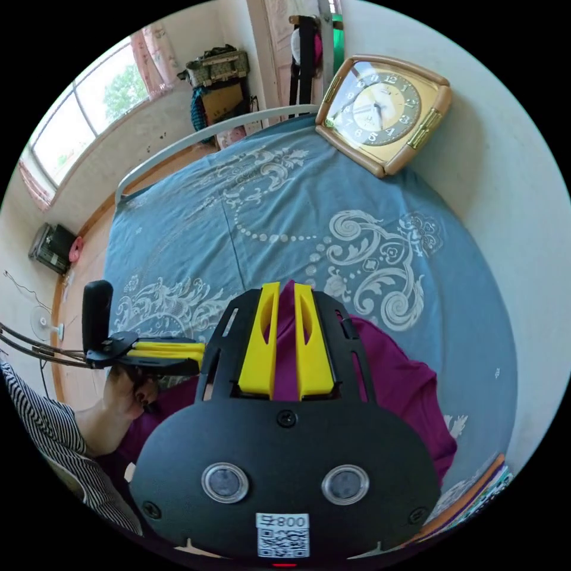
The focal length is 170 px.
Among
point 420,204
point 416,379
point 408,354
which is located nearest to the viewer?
point 416,379

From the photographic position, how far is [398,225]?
0.414 m

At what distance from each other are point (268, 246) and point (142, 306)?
439mm

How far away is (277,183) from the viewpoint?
51.1 cm

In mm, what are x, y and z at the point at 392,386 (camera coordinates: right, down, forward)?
(223, 204, 279)

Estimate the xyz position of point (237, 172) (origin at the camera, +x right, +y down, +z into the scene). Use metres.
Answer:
(-0.200, -0.472, 0.558)

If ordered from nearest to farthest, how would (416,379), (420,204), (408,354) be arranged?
(416,379) < (408,354) < (420,204)

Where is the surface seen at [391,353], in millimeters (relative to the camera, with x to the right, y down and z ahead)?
(216, 129, 293)

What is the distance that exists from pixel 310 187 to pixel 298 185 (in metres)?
0.040

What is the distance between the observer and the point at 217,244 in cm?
44.7

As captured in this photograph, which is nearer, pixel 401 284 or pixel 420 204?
pixel 401 284

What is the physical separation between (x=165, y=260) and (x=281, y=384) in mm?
500

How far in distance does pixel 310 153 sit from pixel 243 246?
0.524m

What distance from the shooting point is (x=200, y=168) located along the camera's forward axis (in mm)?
612

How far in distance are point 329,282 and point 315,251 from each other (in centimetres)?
8.8

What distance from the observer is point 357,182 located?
0.482 metres

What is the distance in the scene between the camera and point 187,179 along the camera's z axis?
0.594 metres

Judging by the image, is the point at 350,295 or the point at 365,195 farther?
the point at 365,195

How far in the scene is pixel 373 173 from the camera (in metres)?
0.483

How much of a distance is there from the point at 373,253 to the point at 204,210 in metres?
0.556

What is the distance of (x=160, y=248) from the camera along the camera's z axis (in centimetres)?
47.1

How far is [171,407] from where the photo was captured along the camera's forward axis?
0.987ft

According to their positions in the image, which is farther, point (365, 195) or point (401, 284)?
point (365, 195)
